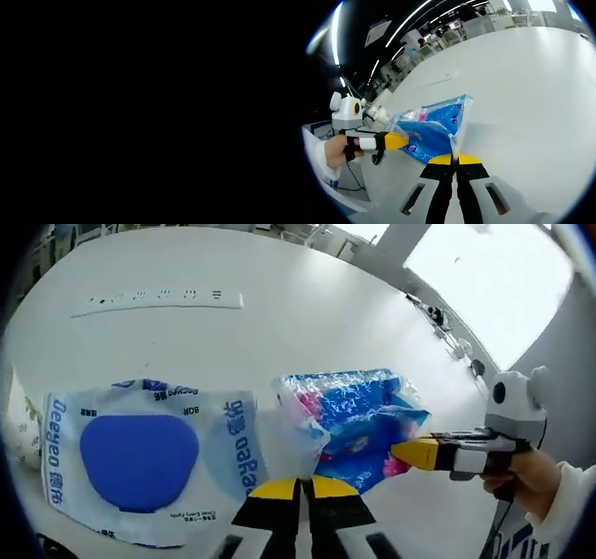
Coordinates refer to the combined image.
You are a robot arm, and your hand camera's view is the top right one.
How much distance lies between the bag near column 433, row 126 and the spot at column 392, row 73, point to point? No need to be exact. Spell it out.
Five hundred eighty-four centimetres.
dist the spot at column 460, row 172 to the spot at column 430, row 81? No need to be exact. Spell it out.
Thirty-nine centimetres.
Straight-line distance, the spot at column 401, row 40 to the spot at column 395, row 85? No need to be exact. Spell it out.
Two hundred sixty-five centimetres.
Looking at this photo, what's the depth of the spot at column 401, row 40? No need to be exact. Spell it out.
Three hundred ninety centimetres.
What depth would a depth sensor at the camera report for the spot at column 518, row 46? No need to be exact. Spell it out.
Twenty-five centimetres.
